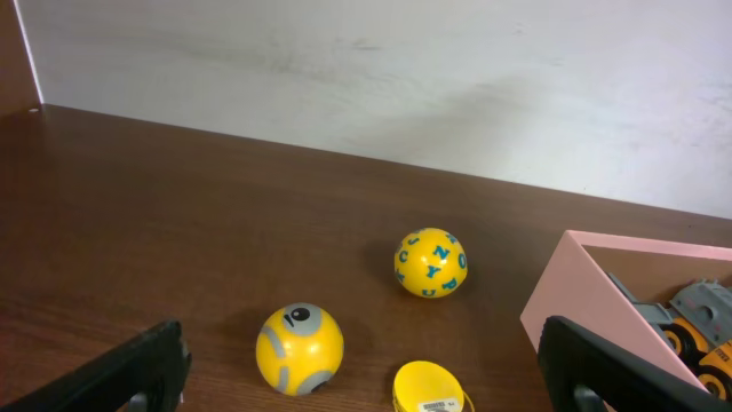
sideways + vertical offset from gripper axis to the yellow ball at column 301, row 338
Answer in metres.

0.040 metres left / 0.100 metres down

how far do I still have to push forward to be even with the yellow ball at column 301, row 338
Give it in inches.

3.8 inches

